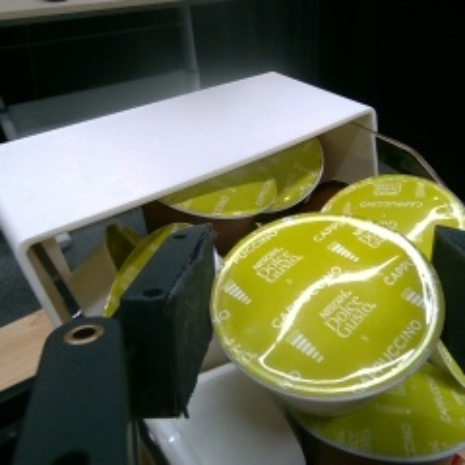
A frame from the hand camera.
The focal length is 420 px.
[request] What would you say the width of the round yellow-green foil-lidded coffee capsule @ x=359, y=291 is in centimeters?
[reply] Approximately 4 cm.
